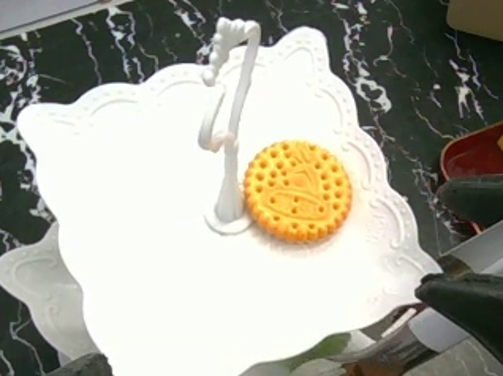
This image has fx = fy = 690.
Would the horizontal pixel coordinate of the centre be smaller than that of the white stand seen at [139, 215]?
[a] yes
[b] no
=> b
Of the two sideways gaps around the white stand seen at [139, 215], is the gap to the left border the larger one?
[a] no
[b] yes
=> a
